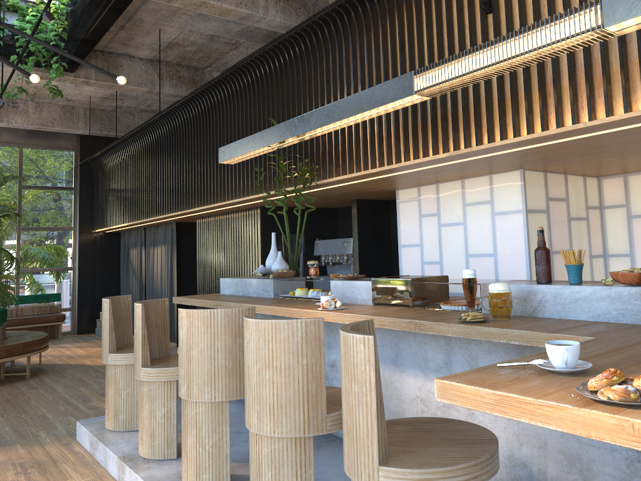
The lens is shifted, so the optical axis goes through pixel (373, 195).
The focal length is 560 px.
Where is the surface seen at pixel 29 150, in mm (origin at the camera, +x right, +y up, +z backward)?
(-6828, 899, -11016)

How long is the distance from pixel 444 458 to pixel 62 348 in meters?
9.42

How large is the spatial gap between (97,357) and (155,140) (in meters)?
3.35

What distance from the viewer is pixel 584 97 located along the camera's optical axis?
3184 mm

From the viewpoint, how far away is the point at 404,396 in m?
3.30

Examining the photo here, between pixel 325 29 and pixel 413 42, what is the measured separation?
112cm

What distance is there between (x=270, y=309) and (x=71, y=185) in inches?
375

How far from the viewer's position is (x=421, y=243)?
553 centimetres

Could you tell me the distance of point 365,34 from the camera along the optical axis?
4662mm

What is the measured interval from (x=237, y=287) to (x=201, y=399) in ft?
6.98

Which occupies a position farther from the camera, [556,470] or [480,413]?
[480,413]

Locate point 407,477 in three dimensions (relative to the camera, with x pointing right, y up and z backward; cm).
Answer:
(11, -87, -171)

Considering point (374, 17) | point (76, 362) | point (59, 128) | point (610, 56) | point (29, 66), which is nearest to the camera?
point (610, 56)

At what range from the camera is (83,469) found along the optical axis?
377 cm

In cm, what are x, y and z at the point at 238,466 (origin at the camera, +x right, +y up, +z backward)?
(-80, -161, -331)

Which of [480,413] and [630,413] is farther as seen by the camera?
[480,413]

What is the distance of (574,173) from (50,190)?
10.3 meters

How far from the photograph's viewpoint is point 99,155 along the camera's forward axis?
1076 cm

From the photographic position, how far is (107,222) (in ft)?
34.9

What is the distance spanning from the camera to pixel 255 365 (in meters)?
2.40

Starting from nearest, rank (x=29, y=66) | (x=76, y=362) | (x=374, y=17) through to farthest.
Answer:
(x=374, y=17)
(x=29, y=66)
(x=76, y=362)

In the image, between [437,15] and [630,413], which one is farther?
[437,15]

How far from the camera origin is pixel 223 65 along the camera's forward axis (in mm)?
8864
